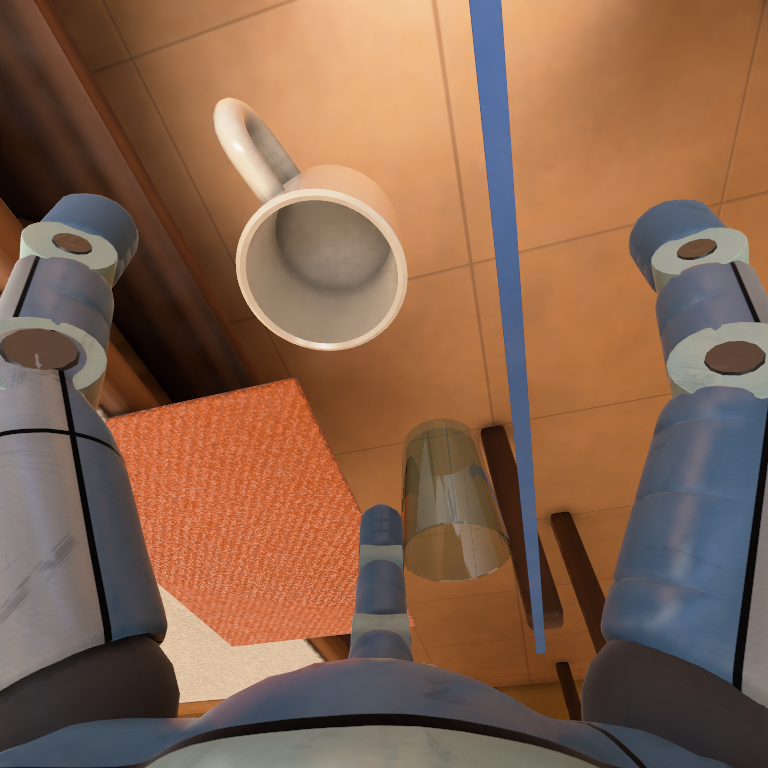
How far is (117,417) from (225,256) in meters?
0.427

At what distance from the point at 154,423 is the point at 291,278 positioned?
0.523ft

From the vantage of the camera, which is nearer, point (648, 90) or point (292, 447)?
point (292, 447)

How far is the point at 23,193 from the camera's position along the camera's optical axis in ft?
1.224

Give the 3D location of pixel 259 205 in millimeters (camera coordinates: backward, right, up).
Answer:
(-613, -180, 258)

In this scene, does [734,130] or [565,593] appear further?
[565,593]

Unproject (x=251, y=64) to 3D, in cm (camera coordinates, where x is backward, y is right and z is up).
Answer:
(-51.3, -16.0, 38.6)

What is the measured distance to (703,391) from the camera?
0.064 metres

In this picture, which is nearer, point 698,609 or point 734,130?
point 698,609

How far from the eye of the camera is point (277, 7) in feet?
1.580

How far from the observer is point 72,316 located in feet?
0.244

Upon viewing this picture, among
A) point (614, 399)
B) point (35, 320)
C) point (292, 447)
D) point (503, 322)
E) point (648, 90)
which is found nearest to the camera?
point (35, 320)

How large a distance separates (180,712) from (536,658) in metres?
1.702

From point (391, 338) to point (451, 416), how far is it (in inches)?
8.81

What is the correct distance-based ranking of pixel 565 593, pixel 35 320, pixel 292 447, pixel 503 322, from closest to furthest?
pixel 35 320 → pixel 503 322 → pixel 292 447 → pixel 565 593

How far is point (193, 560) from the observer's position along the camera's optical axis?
413mm

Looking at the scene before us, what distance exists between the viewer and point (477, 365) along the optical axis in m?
0.788

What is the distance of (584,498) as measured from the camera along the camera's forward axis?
1.031 metres

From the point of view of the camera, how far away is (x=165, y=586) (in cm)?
44.4

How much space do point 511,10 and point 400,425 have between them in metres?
0.657

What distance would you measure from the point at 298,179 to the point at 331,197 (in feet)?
0.104

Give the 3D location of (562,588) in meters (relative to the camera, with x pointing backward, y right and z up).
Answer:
(-1.303, 0.547, -0.627)

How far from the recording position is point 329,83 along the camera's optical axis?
1.723 ft
